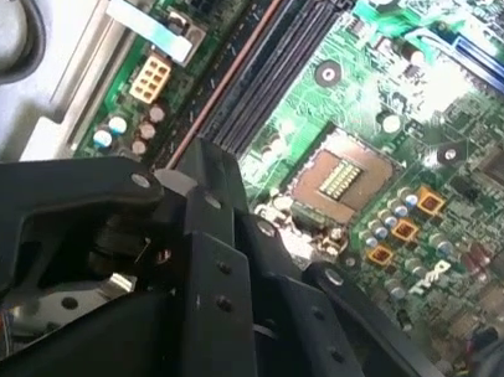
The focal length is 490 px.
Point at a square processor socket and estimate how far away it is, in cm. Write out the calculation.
Location: (345, 172)
Endpoints: (320, 212), (365, 146)
Apparent size = sqrt((365 - 320)^2 + (212 - 146)^2) = 80 px
Actual size: about 4.0 cm
Depth = focal length * actual size / apparent size = 490 * 4.0 / 80 = 24.5 cm
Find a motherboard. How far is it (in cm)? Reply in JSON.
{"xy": [386, 63], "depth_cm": 21.6}
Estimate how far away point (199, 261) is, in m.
0.090
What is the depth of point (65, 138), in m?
0.240
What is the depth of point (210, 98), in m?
0.187
